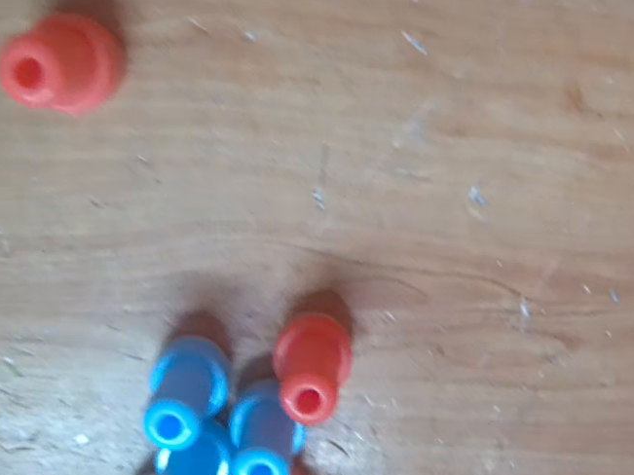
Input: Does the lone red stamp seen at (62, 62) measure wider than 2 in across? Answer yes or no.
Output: No
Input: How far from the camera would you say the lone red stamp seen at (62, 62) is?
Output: ~16.8 cm
